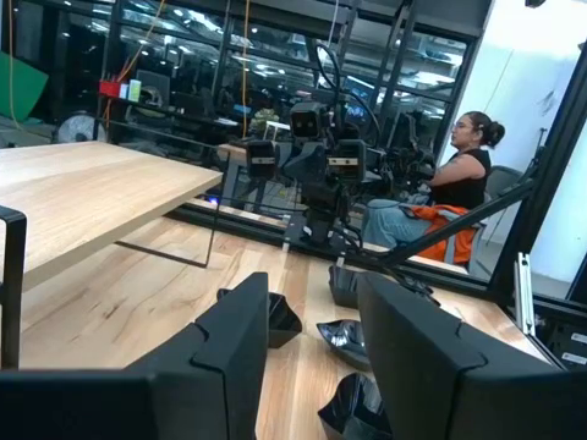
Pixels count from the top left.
Looking at point <330, 33> and point <389, 333>, the camera sits closer to point <389, 333>.
Along the camera's viewing axis, point <312, 33> is 368 centimeters out.
Given point <530, 55> and point <129, 240>, the farther one from the lens is point <530, 55>.
The depth at point <451, 88> is 390 centimeters.
The photo places point <417, 98> at a depth of 392 centimeters.
